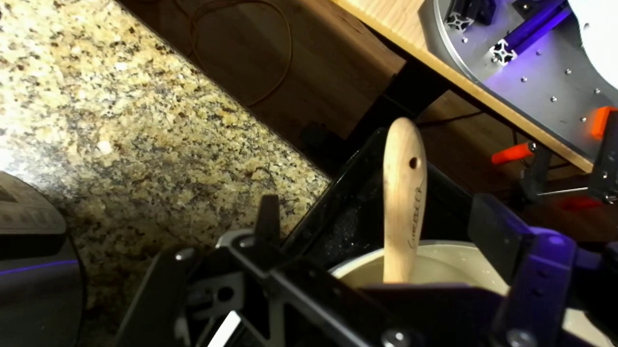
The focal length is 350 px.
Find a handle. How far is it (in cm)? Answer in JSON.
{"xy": [404, 167], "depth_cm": 18.2}
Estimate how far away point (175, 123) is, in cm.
39.0
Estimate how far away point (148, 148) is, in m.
0.38
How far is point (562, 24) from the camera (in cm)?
41.0
